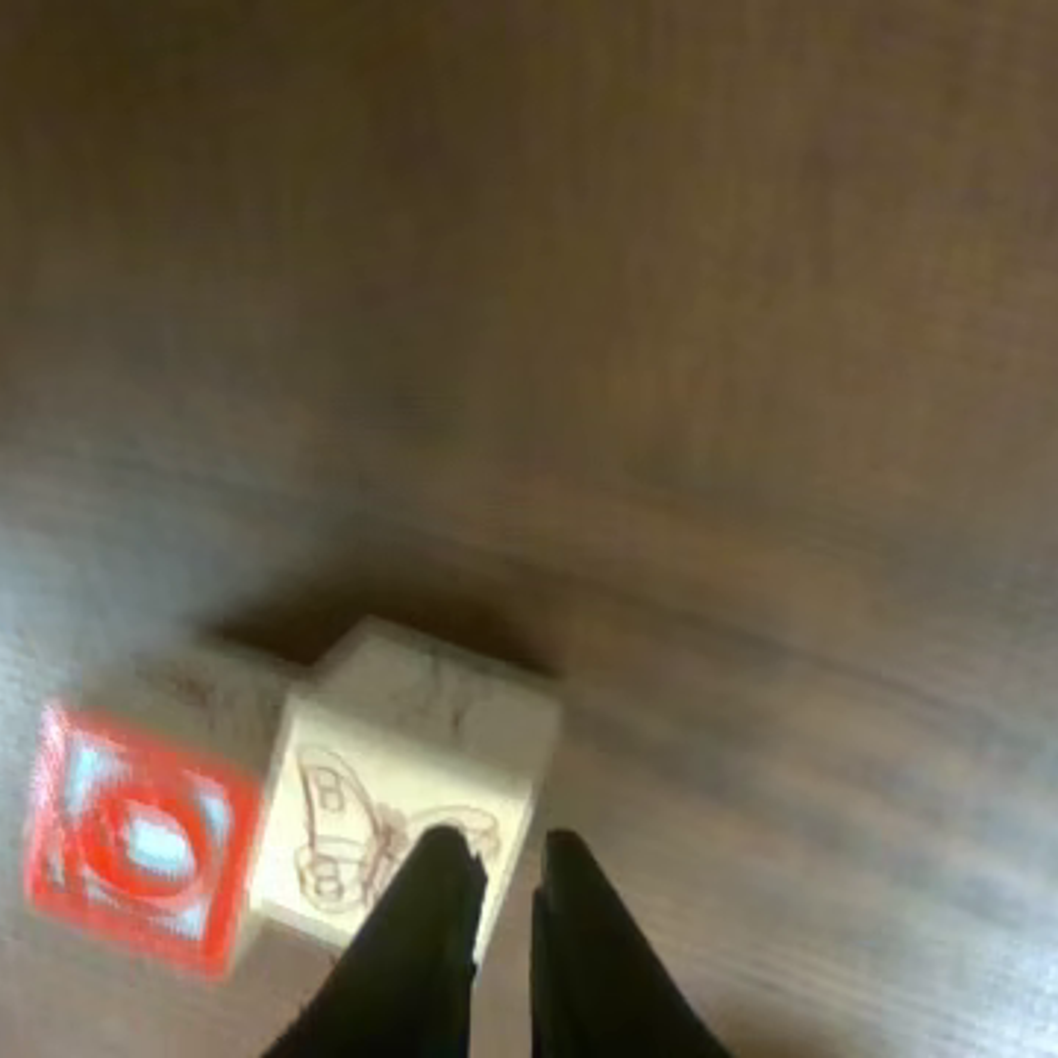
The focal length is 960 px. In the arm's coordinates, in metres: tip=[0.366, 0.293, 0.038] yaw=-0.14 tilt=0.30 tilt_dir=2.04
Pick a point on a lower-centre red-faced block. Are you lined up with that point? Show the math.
Lower-centre red-faced block: at (142, 809)
Spot straight below the gripper: (528, 782)
Offset right in the picture ≈ -0.047 m
Offset up in the picture ≈ -0.005 m
Picture right, in the arm's axes = (cos(yaw), sin(yaw)) = (cos(-0.14), sin(-0.14)) = (0.990, -0.140)
Picture up, in the arm's axes = (-sin(yaw), cos(yaw)) = (0.140, 0.990)
Move = offset right × picture right + offset up × picture up = -0.047 × (0.990, -0.140) + (-0.005) × (0.140, 0.990) = (-0.047, 0.002) m
Goal = tip + move = (0.366, 0.293) + (-0.047, 0.002) = (0.319, 0.295) m
Distance to move = √((-0.047)² + 0.002²) = 0.047 m
Lined up (within 0.02 m)? 0.047 ≥ 0.02, so no
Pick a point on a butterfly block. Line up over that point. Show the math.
Butterfly block: at (418, 739)
Spot straight below the gripper: (528, 782)
Offset right in the picture ≈ -0.013 m
Offset up in the picture ≈ 0.005 m
Picture right, in the arm's axes = (cos(yaw), sin(yaw)) = (cos(-0.14), sin(-0.14)) = (0.990, -0.140)
Picture up, in the arm's axes = (-sin(yaw), cos(yaw)) = (0.140, 0.990)
Move = offset right × picture right + offset up × picture up = -0.013 × (0.990, -0.140) + 0.005 × (0.140, 0.990) = (-0.012, 0.007) m
Goal = tip + move = (0.366, 0.293) + (-0.012, 0.007) = (0.354, 0.300) m
Distance to move = √((-0.012)² + 0.007²) = 0.014 m
Lined up to begin with (within 0.02 m)? 0.014 < 0.02, so yes
